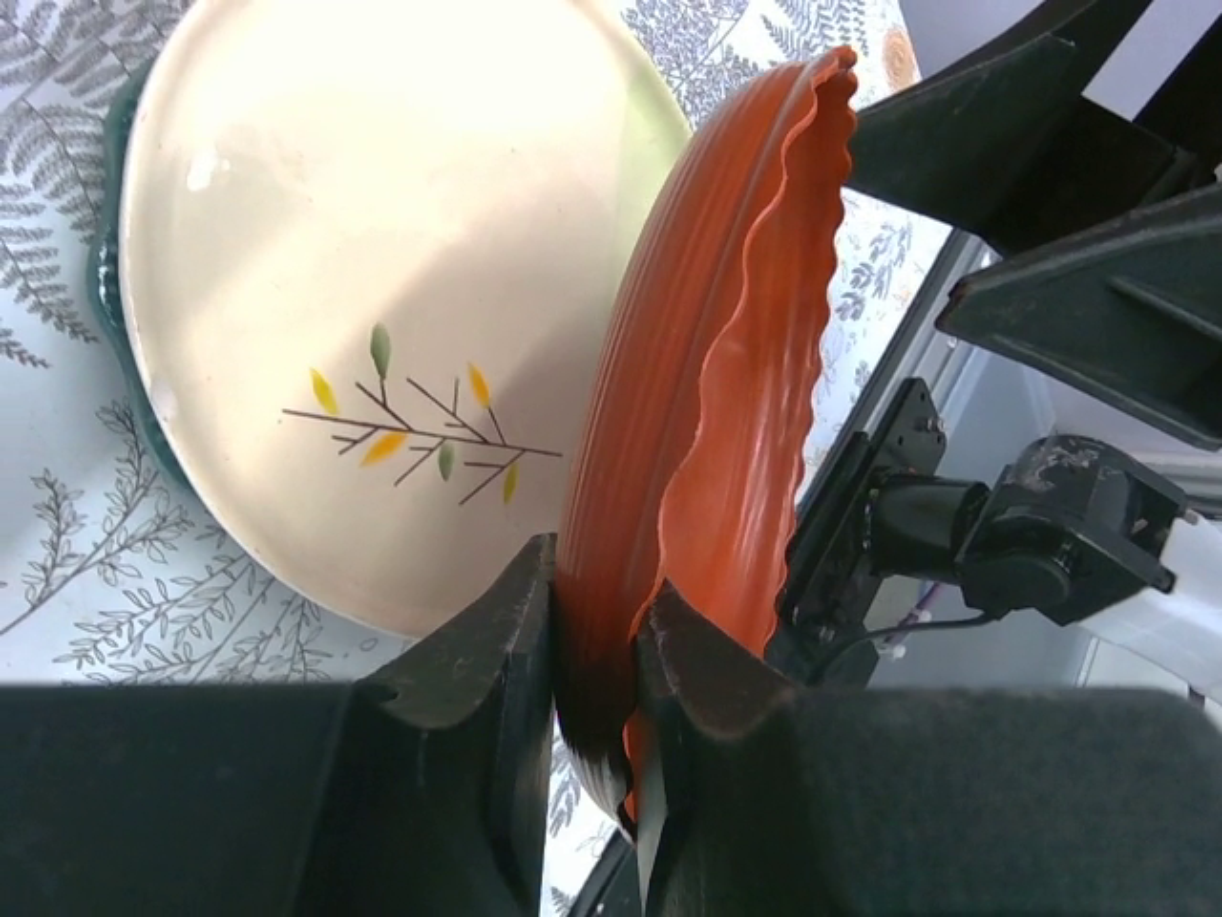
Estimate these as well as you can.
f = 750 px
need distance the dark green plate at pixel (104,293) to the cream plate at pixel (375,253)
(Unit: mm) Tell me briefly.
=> Just about 65 millimeters.
